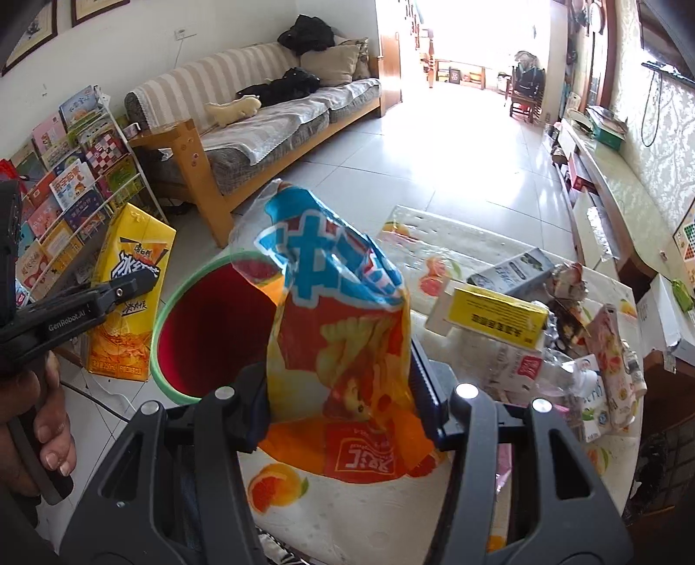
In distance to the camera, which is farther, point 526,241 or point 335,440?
point 526,241

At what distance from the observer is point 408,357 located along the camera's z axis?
0.276 feet

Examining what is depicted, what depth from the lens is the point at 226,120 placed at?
1222 mm

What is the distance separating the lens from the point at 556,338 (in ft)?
0.800

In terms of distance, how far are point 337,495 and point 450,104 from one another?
131.10 inches

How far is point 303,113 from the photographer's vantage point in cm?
122.2

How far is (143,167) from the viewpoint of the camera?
3.702 feet

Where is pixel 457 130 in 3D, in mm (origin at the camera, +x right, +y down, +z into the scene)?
(938, -1198, 1885)

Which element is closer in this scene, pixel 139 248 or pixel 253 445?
pixel 253 445

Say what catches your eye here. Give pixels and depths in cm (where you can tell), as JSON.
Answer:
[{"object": "floppy snack bag", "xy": [334, 304], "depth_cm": 8.0}, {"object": "table", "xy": [369, 517]}]

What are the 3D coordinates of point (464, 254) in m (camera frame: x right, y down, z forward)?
(0.189, -0.029, 0.396)

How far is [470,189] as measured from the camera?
4.220 ft

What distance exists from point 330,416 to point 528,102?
137.02 inches

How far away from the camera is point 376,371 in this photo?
0.085m

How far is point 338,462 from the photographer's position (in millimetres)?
84

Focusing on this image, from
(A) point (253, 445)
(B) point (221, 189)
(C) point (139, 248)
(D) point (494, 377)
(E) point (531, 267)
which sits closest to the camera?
(A) point (253, 445)

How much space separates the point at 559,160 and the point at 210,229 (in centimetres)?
213.7

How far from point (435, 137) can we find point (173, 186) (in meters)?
1.811
